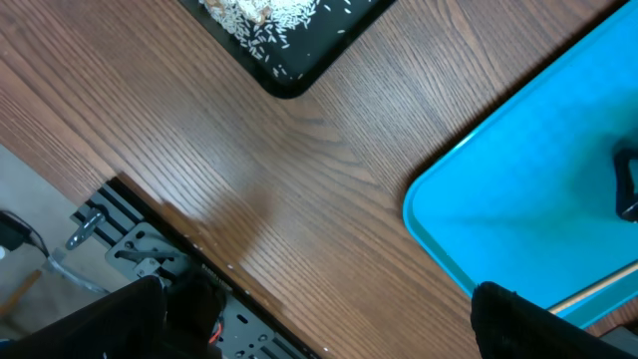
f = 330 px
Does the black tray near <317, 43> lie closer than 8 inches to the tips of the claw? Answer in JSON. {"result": false}
